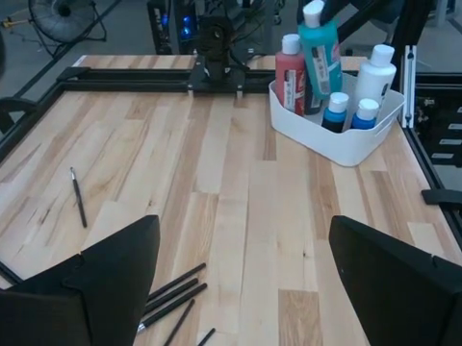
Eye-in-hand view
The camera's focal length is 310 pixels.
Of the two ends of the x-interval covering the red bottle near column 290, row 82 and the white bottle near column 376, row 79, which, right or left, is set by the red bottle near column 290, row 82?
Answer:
left
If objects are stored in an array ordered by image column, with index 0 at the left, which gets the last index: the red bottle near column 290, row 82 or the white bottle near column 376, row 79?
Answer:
the white bottle
